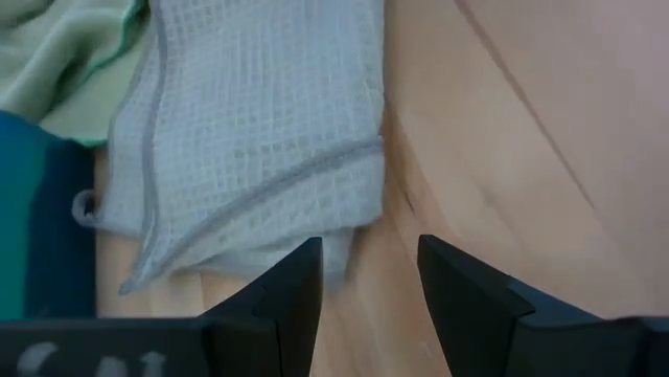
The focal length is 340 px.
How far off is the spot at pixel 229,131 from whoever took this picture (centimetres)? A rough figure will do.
Looks like 19 centimetres.
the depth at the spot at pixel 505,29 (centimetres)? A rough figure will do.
Maybe 14 centimetres.
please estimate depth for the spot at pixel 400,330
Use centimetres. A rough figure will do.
Maybe 13 centimetres.
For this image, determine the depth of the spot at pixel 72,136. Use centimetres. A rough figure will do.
Around 29 centimetres.
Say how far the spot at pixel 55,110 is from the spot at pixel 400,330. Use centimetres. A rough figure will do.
Somewhere around 36 centimetres.
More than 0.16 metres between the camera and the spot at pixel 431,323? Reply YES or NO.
NO
